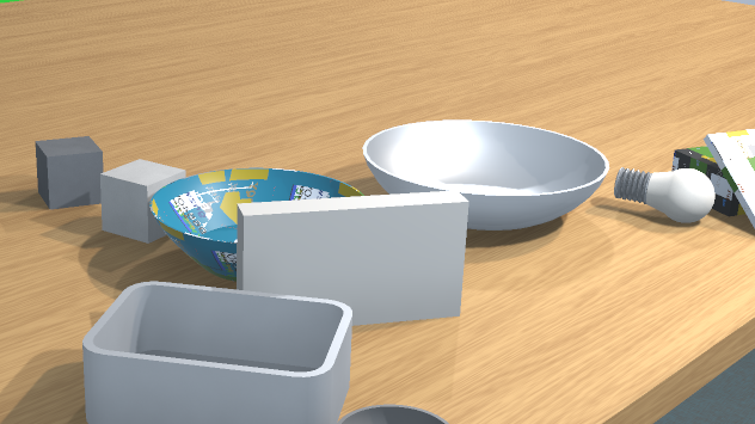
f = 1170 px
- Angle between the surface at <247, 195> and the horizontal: 52°
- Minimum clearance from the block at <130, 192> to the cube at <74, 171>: 37mm
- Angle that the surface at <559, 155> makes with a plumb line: 34°
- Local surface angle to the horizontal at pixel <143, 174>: 0°
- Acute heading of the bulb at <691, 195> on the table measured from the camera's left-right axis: 28°
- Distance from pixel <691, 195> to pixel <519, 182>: 141mm
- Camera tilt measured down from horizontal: 21°
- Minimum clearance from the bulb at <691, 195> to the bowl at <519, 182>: 18mm
